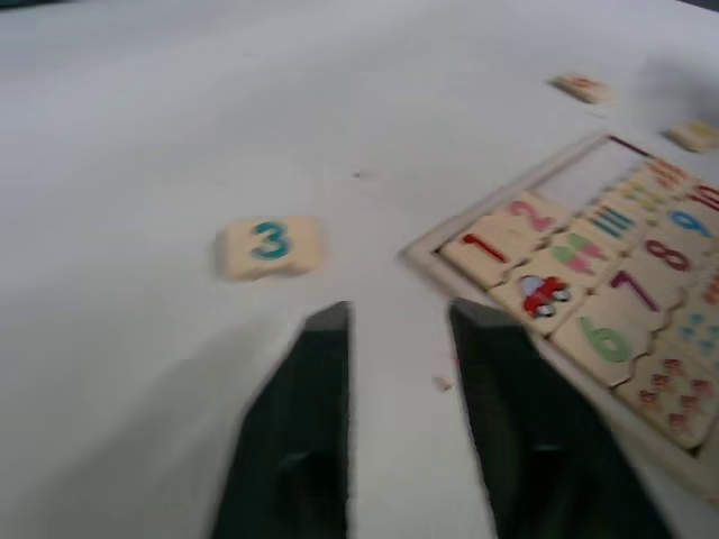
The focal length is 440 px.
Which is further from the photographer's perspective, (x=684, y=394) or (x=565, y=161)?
(x=565, y=161)

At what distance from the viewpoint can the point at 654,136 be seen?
0.305 meters

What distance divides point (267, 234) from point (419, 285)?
0.213 feet

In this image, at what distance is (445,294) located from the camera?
0.176 meters

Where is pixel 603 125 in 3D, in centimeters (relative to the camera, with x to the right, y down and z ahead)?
(17.0, -10.0, 30.4)

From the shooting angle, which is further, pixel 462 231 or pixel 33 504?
pixel 462 231

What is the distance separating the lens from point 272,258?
0.173 meters

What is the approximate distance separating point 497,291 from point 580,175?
0.120 m

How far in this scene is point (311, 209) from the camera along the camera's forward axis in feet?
0.650

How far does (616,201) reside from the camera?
0.232m

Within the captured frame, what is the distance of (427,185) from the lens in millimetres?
224

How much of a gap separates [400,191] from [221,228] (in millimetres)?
87

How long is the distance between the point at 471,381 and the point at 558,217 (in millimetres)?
157

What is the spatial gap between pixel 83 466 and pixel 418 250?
0.136 metres

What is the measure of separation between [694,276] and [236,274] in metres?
0.202

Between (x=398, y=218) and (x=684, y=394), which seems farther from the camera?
(x=398, y=218)

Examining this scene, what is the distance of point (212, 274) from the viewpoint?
165 millimetres

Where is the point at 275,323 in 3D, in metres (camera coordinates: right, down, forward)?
(-0.029, 0.019, 0.155)

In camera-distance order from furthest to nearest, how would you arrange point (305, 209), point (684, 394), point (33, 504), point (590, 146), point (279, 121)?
1. point (590, 146)
2. point (279, 121)
3. point (305, 209)
4. point (684, 394)
5. point (33, 504)

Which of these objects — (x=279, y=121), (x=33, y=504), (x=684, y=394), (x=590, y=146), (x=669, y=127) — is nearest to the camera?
(x=33, y=504)

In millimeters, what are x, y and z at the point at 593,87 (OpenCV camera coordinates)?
(181, -141, 339)

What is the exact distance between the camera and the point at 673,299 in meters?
0.187

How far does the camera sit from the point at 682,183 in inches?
10.05
